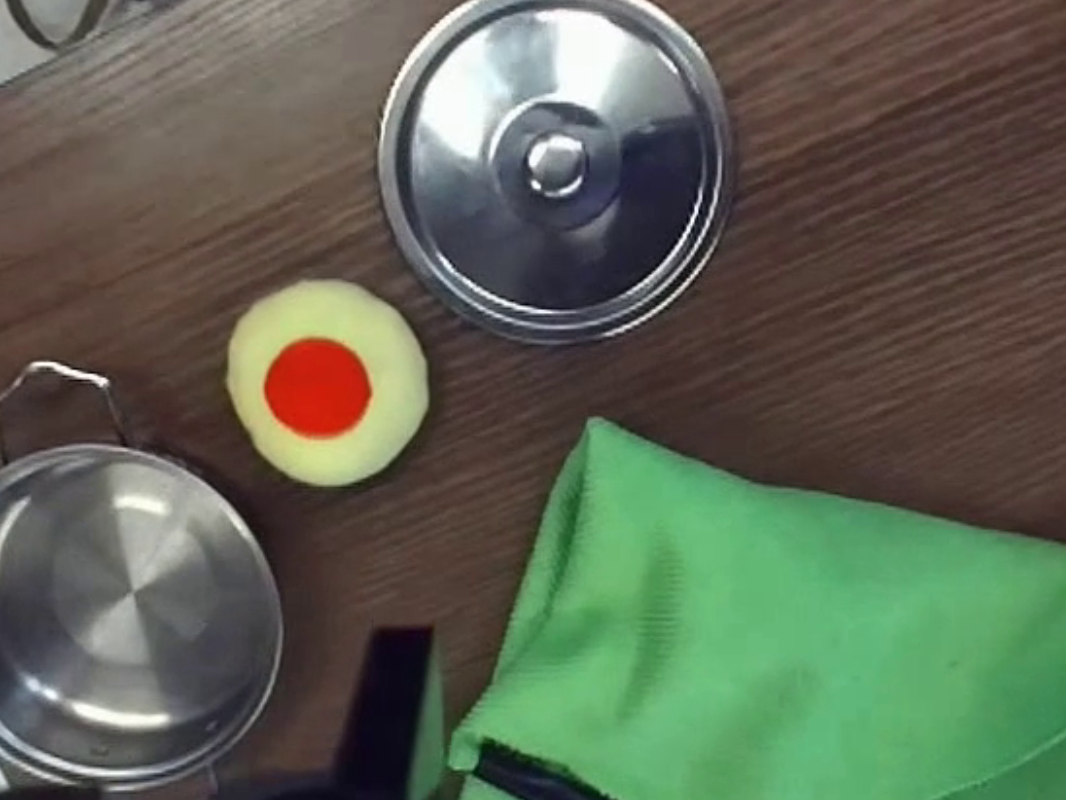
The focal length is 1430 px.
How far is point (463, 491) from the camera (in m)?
0.41
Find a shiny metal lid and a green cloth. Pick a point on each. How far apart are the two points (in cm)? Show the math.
Shiny metal lid: at (553, 156), depth ≈ 38.4 cm
Green cloth: at (854, 682), depth ≈ 39.5 cm
Gap across the image ≈ 16.5 cm
Depth gap = 39.5 - 38.4 = 1.1 cm
Distance = sqrt(gap across the image^2 + depth gap^2) = sqrt(16.5^2 + 1.1^2) = 16.5 cm
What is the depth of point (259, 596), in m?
0.41
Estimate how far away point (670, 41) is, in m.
0.38
